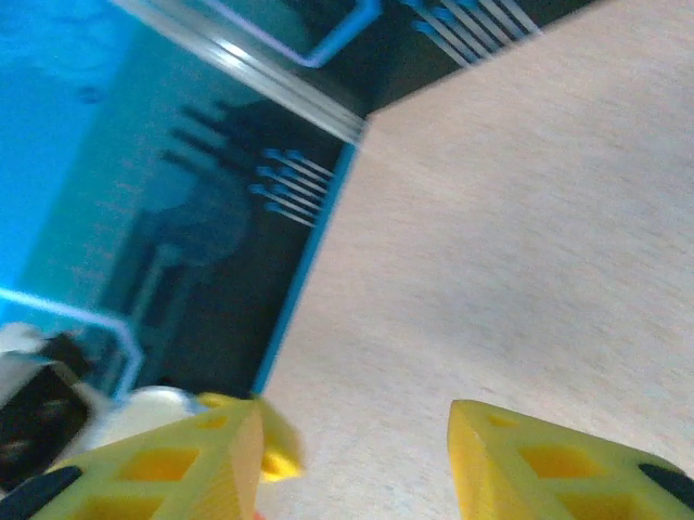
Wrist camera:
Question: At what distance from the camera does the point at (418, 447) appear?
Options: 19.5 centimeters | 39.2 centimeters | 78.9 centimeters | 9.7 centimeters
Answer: 39.2 centimeters

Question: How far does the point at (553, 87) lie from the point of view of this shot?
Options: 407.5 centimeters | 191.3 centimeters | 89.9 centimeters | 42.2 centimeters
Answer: 42.2 centimeters

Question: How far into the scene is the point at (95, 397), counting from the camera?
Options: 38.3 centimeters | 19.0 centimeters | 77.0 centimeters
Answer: 19.0 centimeters

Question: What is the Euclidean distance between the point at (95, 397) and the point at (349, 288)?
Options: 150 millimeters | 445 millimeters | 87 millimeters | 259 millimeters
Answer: 445 millimeters

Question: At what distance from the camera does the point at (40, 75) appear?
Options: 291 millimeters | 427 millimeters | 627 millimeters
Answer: 627 millimeters

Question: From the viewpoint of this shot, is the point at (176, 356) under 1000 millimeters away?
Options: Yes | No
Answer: Yes

